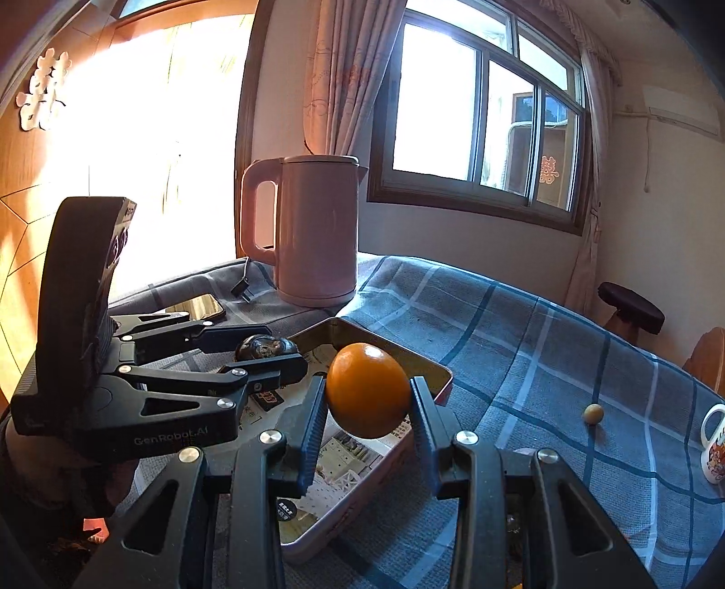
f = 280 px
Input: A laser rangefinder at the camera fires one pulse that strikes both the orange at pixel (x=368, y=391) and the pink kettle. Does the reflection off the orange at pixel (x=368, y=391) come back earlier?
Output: yes
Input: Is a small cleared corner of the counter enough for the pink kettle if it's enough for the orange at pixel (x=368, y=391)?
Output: no
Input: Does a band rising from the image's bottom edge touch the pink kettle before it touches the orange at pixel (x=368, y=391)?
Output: no
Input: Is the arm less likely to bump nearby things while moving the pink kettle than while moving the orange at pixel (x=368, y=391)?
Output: no
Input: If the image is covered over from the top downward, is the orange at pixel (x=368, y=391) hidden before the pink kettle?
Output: no
